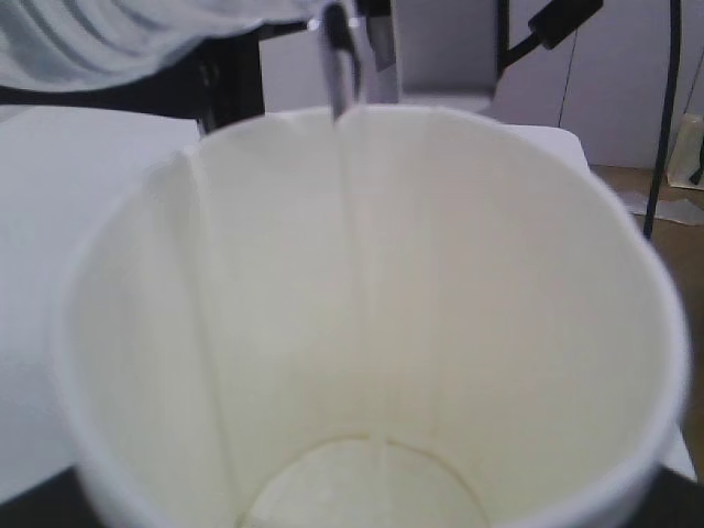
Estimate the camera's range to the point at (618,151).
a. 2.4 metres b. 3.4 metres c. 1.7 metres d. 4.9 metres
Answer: c.
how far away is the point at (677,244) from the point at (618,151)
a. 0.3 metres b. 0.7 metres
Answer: a.
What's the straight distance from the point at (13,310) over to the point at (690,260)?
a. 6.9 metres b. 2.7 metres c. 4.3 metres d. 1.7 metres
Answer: d.
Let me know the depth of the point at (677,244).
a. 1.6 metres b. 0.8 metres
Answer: a.
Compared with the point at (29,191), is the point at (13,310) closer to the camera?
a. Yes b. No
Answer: a.
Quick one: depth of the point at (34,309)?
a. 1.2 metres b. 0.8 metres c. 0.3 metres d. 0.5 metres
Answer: c.
